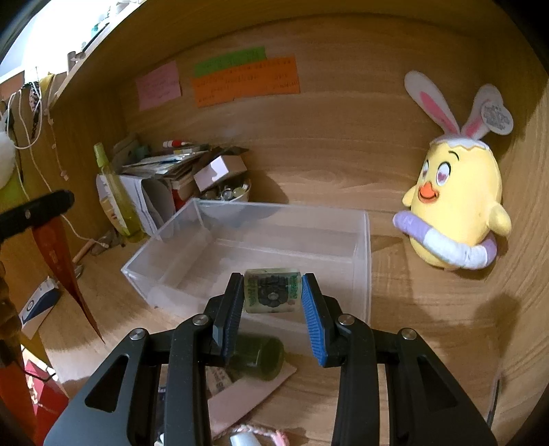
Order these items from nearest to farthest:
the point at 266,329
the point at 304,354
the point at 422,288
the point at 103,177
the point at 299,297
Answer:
the point at 299,297 < the point at 266,329 < the point at 304,354 < the point at 422,288 < the point at 103,177

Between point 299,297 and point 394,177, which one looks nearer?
point 299,297

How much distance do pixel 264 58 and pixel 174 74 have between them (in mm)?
199

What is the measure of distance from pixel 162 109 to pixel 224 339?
1.597 ft

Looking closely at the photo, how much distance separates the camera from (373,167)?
317mm

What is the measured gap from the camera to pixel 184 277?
0.289m

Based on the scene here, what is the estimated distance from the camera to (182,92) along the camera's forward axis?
1.118 ft

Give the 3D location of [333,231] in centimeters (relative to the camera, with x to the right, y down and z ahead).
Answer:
(8.2, 0.5, 26.8)

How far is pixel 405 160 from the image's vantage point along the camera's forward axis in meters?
0.286

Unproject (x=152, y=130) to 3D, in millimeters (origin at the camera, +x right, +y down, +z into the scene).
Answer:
(-285, -235, 417)

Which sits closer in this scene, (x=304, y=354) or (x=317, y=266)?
(x=304, y=354)

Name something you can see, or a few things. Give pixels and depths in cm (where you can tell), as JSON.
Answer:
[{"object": "small pale block", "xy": [272, 294], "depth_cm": 11.9}, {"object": "dark green bottle", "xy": [257, 357], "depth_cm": 14.3}, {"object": "yellow plush chick", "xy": [456, 205]}, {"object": "tall yellow-green bottle", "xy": [114, 191], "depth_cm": 31.9}, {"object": "clear plastic box", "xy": [363, 260]}]

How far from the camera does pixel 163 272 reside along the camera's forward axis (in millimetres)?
262

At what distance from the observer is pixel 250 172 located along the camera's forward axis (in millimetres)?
405

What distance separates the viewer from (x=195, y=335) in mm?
68

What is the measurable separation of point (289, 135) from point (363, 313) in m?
0.300

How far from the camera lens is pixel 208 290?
266 mm

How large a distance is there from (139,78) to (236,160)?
34.5 cm
